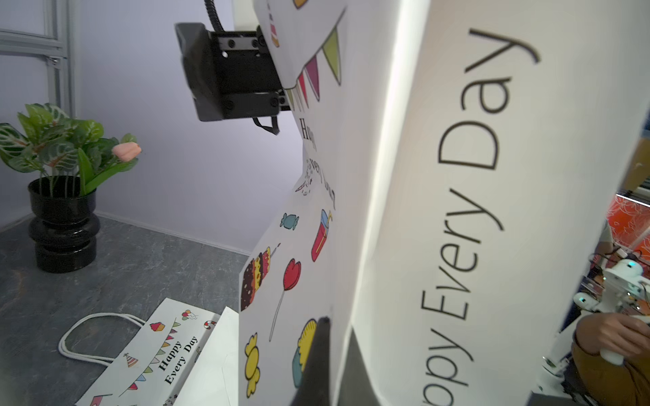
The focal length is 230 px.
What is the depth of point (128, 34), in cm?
54.5
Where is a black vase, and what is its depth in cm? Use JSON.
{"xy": [64, 227], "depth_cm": 46.7}
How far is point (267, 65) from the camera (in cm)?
19.0
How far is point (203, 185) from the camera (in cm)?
68.4
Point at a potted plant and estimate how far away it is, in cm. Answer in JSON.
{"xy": [62, 145], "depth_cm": 43.6}
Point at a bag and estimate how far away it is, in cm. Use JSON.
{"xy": [143, 378], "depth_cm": 40.5}
